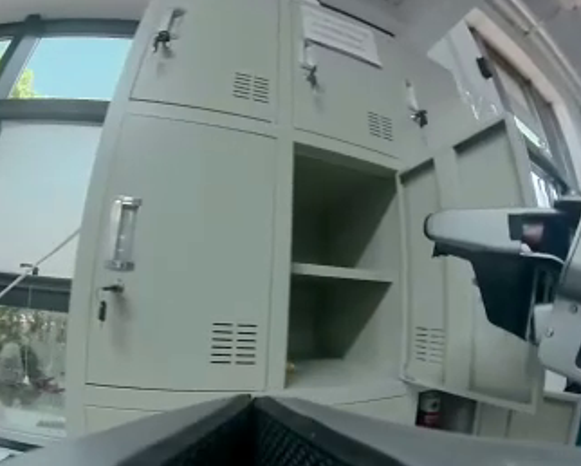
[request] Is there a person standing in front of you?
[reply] No, nobody is in view.
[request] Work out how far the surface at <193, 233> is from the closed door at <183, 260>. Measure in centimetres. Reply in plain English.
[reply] In the real scene, the surface at <193, 233> and the closed door at <183, 260> are separated by 4.4 cm, point to point.
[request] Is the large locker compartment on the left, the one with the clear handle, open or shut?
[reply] The large left locker compartment is shut.
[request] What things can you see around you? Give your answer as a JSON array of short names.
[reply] ["metal locker cabinet", "keys in locks", "door handle", "paper notice", "windows", "robot arm part", "plants outside the window"]
